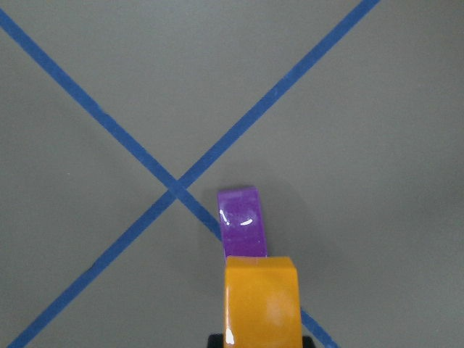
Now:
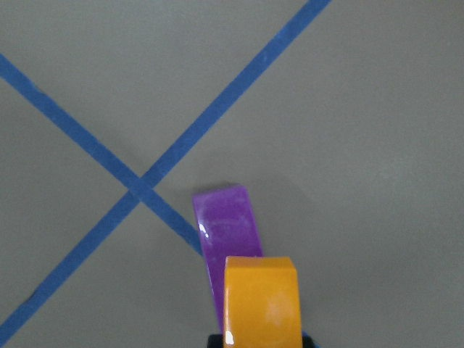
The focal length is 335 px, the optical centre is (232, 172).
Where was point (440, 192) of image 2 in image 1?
[407, 200]
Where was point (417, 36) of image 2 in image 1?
[394, 79]
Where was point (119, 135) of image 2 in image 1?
[162, 148]
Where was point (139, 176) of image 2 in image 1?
[176, 179]
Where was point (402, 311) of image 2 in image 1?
[374, 291]
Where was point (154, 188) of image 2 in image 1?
[187, 189]
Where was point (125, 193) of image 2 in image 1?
[165, 191]
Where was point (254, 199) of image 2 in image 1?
[263, 200]
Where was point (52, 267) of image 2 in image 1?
[107, 246]
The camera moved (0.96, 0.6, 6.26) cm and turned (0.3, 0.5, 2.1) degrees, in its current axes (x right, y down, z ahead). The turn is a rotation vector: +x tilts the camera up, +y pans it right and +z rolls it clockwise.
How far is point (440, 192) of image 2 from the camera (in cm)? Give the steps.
Same point in image 1: (407, 200)
Lens distortion: small
With the camera's turn undone = (407, 200) rotated by (-0.3, -0.5, -2.1) degrees = (404, 195)
Parallax in x = 404 - 440 = -36 px
Pixels from centre = 404 - 232 = 172 px
Depth = (focal length * move right - pixels from centre * move ahead) / parallax = (335 * 0.96 - 172 * 6.26) / (-36) = (321.6 - 1076.72) / (-36) = -755.12 / (-36) = 21.0 cm
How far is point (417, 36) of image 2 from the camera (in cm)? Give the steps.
Same point in image 1: (394, 79)
Lens distortion: small
With the camera's turn undone = (394, 79) rotated by (-0.3, -0.5, -2.1) degrees = (387, 75)
Parallax in y = 75 - 36 = 39 px
Pixels from centre = 75 - 172 = -97 px
Depth = (focal length * move down - pixels from centre * move ahead) / parallax = (335 * 0.6 - (-97) * 6.26) / 39 = (201 - (-607.22)) / 39 = 808.22 / 39 = 20.7 cm
